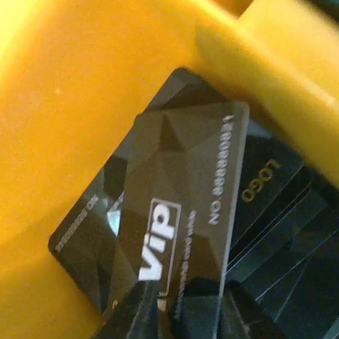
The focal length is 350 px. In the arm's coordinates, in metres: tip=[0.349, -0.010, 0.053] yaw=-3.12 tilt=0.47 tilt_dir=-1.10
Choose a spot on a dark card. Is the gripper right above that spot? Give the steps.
Dark card: pixel (180, 195)
Spot straight below the gripper: (186, 303)
Offset right in the image ≈ 0.000 m
Offset up in the image ≈ 0.029 m
Image right, in the arm's axes = (cos(yaw), sin(yaw)) = (cos(-3.12), sin(-3.12)) = (-1.000, -0.022)
Image up, in the arm's axes = (-sin(yaw), cos(yaw)) = (0.022, -1.000)
Move = offset right * image right + offset up * image up = 0.000 * (-1.000, -0.022) + 0.029 * (0.022, -1.000) = (0.001, -0.029) m
Goal = tip + move = (0.349, -0.010) + (0.001, -0.029) = (0.350, -0.039) m
Length of the move = sqrt(0.001^2 + (-0.029)^2) = 0.029 m
Lined up (within 0.02 m)? 0.029 >= 0.02, so no
